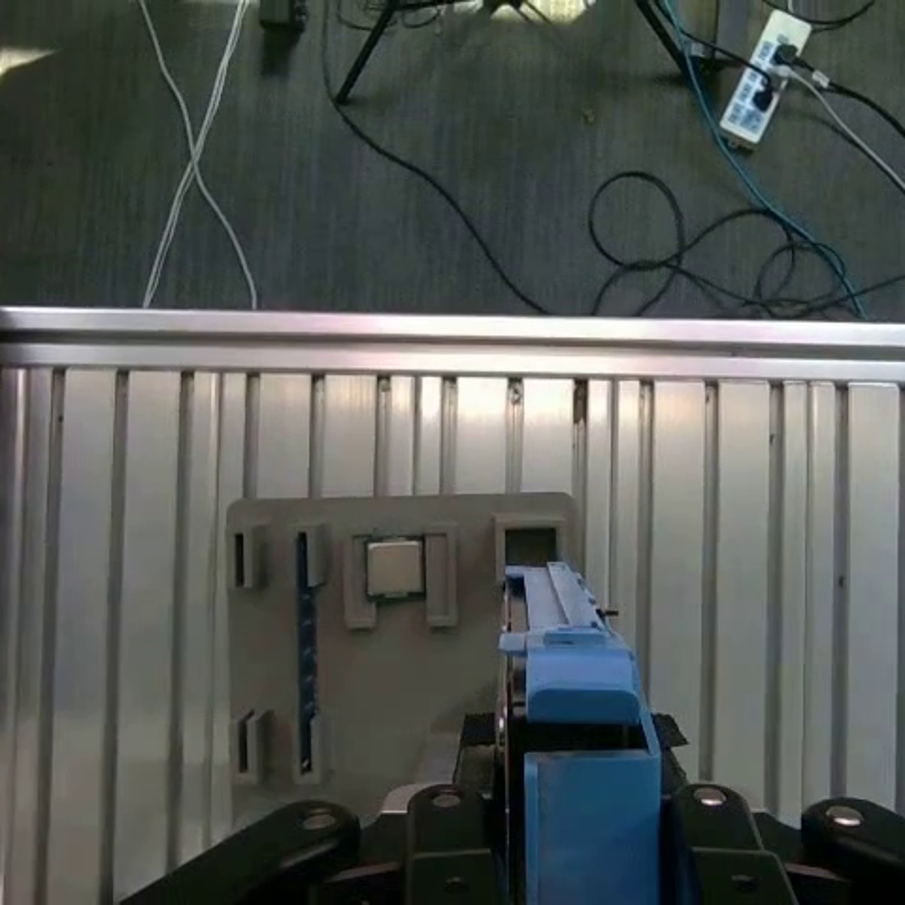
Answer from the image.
If the robot picked up the small chip at (391, 568), would it need to carry it left or right to reach the disk at (557, 608)?
right
In comparison to the small chip at (391, 568), how is the disk at (557, 608) placed relative to the camera: farther or closer?
closer
Quick one: the small chip at (391, 568) narrower than 5.1 centimeters? True or false?
true
Along the camera's depth axis, is the grey holder at (278, 519) farther or closer than the disk at (557, 608)?
farther
To get the grey holder at (278, 519) over to the disk at (557, 608), would it have to go right or left in the image?
right
